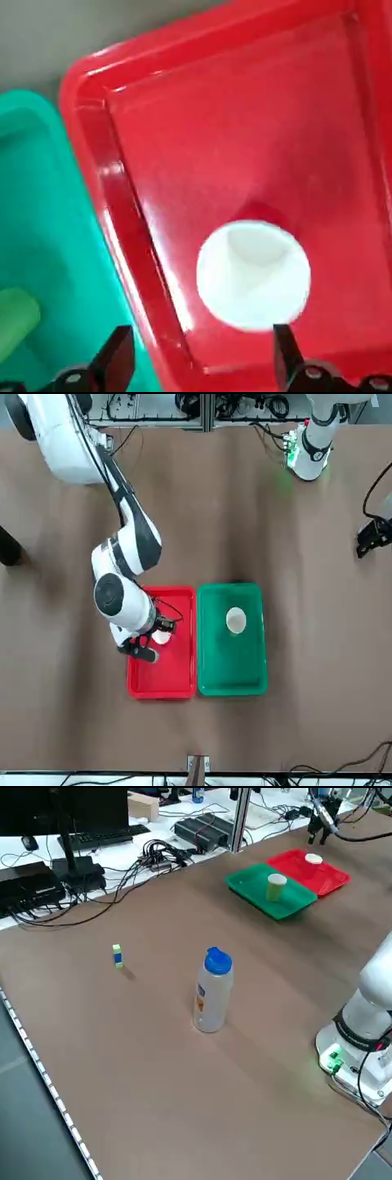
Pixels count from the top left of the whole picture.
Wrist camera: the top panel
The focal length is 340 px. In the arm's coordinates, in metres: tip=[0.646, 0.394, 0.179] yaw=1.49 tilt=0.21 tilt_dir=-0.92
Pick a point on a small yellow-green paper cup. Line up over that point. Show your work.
Small yellow-green paper cup: at (5, 328)
Going straight down, the gripper lands at: (232, 263)
Offset right in the picture ~ -0.217 m
Offset up in the picture ~ -0.091 m
Picture right, in the arm's axes = (cos(yaw), sin(yaw)) = (cos(1.49), sin(1.49)) = (0.081, 0.997)
Picture up, in the arm's axes = (-sin(yaw), cos(yaw)) = (-0.997, 0.081)
Move = offset right * picture right + offset up * picture up = -0.217 * (0.081, 0.997) + (-0.091) * (-0.997, 0.081) = (0.073, -0.224) m
Goal = tip + move = (0.646, 0.394) + (0.073, -0.224) = (0.719, 0.170) m
Distance to move = sqrt(0.073**2 + (-0.224)**2) = 0.236 m
Lined up before moving (within 0.02 m)? 0.236 >= 0.02, so no
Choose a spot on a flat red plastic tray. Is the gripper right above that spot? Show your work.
Flat red plastic tray: at (251, 115)
Going straight down, the gripper lands at: (232, 263)
Offset right in the picture ~ 0.005 m
Offset up in the picture ~ 0.100 m
Picture right, in the arm's axes = (cos(yaw), sin(yaw)) = (cos(1.49), sin(1.49)) = (0.081, 0.997)
Picture up, in the arm's axes = (-sin(yaw), cos(yaw)) = (-0.997, 0.081)
Move = offset right * picture right + offset up * picture up = 0.005 * (0.081, 0.997) + 0.100 * (-0.997, 0.081) = (-0.099, 0.013) m
Goal = tip + move = (0.646, 0.394) + (-0.099, 0.013) = (0.547, 0.407) m
Distance to move = sqrt((-0.099)**2 + 0.013**2) = 0.100 m
Lined up (within 0.02 m)? 0.100 >= 0.02, so no
